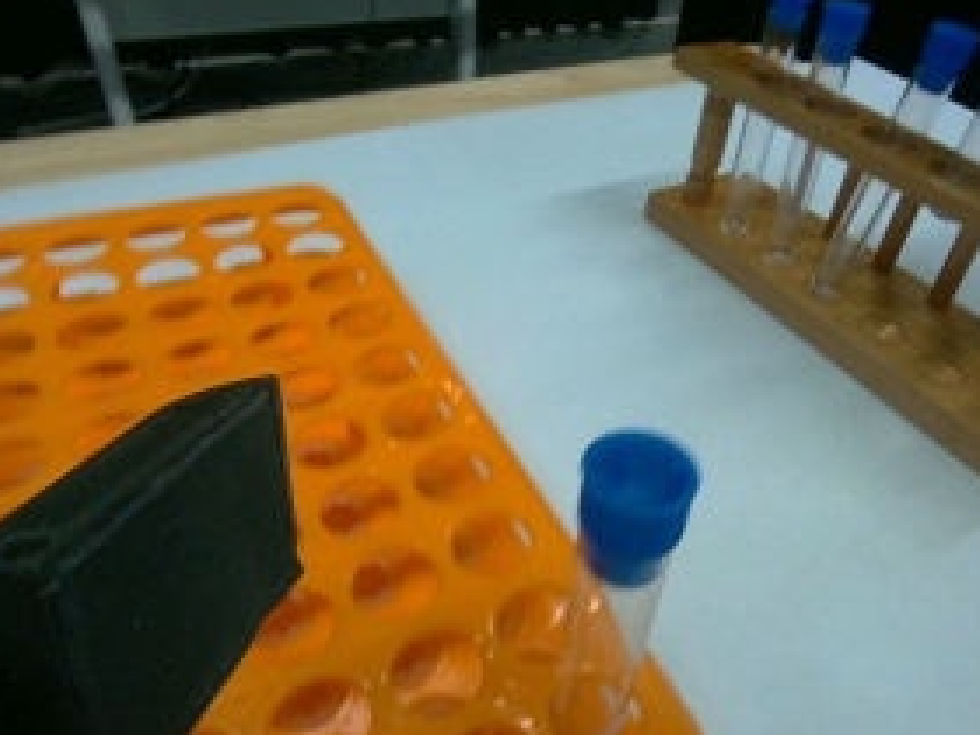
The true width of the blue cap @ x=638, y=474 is 14 millimeters.
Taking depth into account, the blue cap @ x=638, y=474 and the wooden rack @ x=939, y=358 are 237 millimeters apart.
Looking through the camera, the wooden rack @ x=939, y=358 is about 302 millimeters away.
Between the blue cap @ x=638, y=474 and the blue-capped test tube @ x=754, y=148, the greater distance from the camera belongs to the blue-capped test tube.
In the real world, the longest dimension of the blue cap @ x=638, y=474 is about 22 millimeters.
